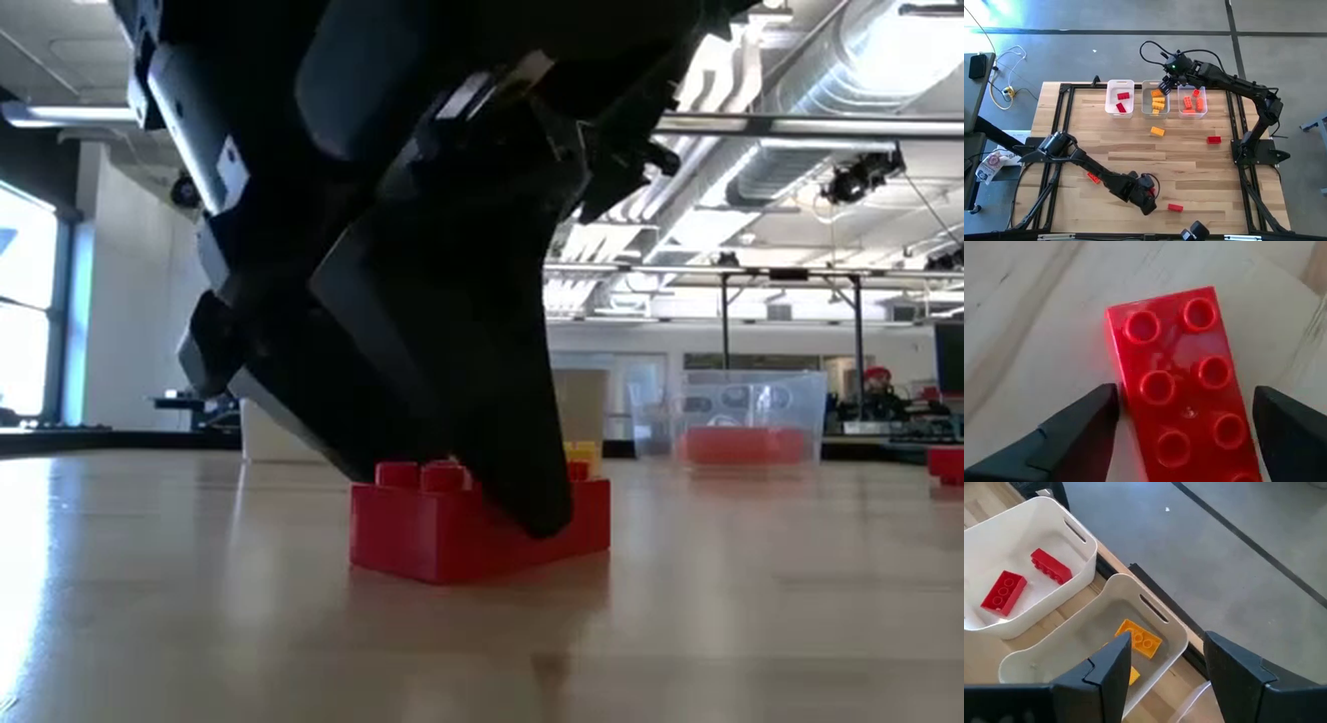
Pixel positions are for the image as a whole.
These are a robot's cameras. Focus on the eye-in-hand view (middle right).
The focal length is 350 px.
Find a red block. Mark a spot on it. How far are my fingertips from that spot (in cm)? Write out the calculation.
Where the fingertips would meet: at (1190, 403), depth ~ 11.0 cm
Red block: at (1187, 408), depth ~ 8.7 cm
Ahead = object depth - fingertip depth = 8.7 - 11.0 = -2.3 cm
Right of the fingertips ~ -0.3 cm
Down from the fingertips ~ -0.3 cm
Total distance = sqrt(ahead**2 + right**2 + down**2) = sqrt((-2.3)**2 + (-0.3)**2 + (-0.3)**2) = 2.3 cm
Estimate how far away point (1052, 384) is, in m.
0.10
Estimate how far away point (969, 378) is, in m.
0.10
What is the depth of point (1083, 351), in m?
0.10
